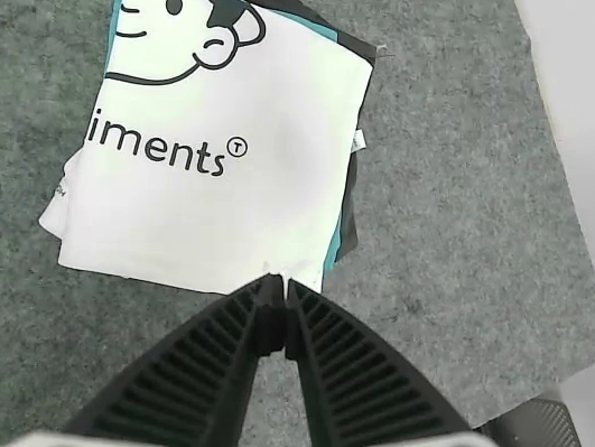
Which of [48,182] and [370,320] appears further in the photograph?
[370,320]

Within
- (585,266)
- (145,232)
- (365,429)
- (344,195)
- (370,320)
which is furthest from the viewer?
(585,266)

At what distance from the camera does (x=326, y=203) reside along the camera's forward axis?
0.291 m

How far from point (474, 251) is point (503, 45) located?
19.0 centimetres

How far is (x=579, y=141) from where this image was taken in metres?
0.437

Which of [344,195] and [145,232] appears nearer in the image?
[145,232]

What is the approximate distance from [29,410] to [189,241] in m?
0.122

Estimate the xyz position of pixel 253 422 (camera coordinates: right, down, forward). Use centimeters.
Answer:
(-2.7, 12.3, 31.9)

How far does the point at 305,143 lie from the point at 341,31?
0.104m

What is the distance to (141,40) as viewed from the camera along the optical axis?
0.894 feet

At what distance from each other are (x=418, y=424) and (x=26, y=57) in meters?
0.303

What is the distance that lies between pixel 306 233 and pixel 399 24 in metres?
0.215

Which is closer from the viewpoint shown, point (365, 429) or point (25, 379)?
point (365, 429)

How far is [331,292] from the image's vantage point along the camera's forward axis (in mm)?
352

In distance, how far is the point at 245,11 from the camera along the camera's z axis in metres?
0.288

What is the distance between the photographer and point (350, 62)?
297mm

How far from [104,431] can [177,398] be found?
13 mm

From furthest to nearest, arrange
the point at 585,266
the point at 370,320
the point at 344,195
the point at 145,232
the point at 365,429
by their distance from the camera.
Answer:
1. the point at 585,266
2. the point at 370,320
3. the point at 344,195
4. the point at 145,232
5. the point at 365,429

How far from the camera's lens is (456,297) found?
0.392 meters

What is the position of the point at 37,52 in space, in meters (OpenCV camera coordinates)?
(-0.151, -0.100, 0.298)

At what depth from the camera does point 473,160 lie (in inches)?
16.31

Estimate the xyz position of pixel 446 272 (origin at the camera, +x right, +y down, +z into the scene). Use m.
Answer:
(0.116, 0.038, 0.391)

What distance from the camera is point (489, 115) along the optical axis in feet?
1.399
